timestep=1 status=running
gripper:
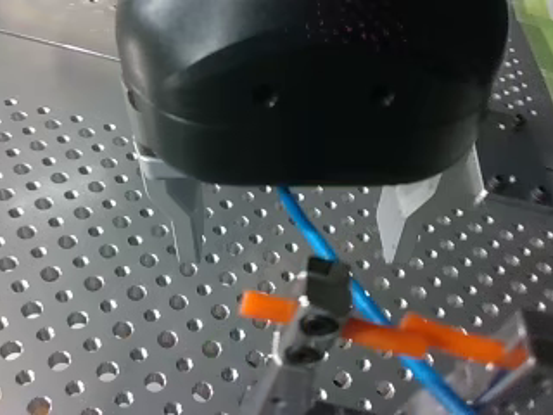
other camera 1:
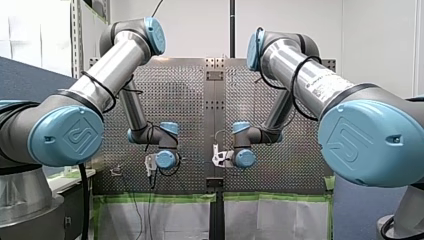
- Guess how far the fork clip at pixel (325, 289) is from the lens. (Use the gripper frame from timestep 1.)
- 5.8 cm.
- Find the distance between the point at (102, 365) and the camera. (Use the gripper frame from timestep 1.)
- 21.6 cm.
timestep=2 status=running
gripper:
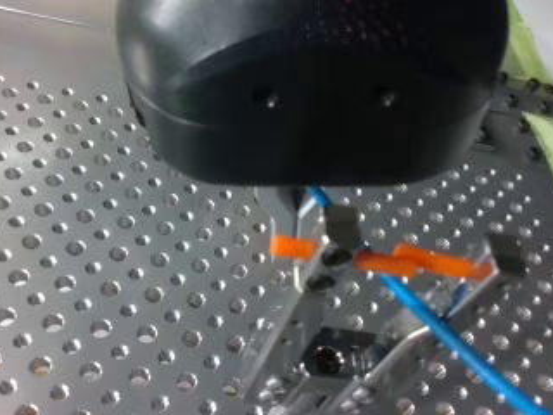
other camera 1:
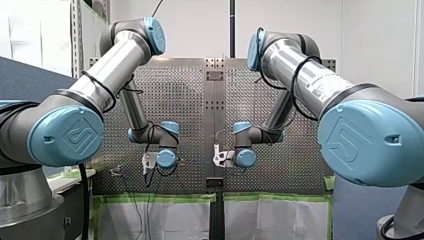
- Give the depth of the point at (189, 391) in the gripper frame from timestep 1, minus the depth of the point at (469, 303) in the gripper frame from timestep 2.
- 13.0 cm.
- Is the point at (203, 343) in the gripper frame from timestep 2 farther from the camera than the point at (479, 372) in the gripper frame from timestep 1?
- Yes.
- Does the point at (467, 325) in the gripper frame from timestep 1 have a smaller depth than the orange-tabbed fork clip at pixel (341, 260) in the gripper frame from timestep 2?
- No.
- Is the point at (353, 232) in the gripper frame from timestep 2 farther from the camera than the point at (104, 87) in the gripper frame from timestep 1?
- No.
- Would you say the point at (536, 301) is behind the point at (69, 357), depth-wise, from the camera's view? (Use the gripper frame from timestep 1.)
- Yes.
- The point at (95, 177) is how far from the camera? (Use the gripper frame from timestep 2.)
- 27.9 cm.
